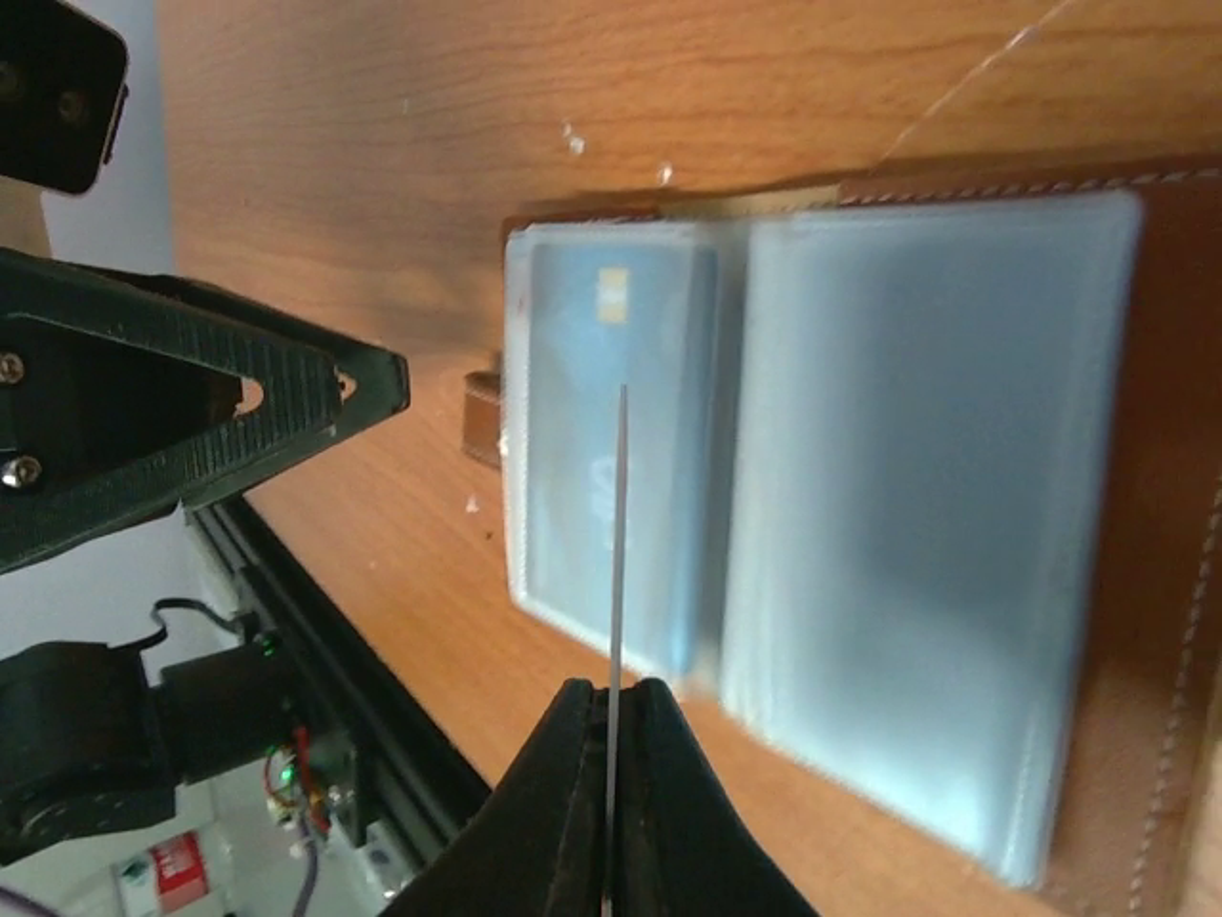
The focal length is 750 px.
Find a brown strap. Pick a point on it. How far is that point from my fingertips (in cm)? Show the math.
Where the fingertips would meet: at (621, 709), depth ≈ 9.6 cm
Brown strap: at (482, 402), depth ≈ 20.1 cm
Forward = object depth − fingertip depth = 20.1 − 9.6 = 10.5 cm
Right of the fingertips ≈ -3.6 cm
Down from the fingertips ≈ -4.7 cm
Straight-line distance = √(forward² + right² + down²) = √(10.5² + (-3.6)² + (-4.7)²) = 12.1 cm
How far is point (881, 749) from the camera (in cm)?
12.0
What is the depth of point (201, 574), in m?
0.61
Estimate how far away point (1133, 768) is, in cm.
10.1
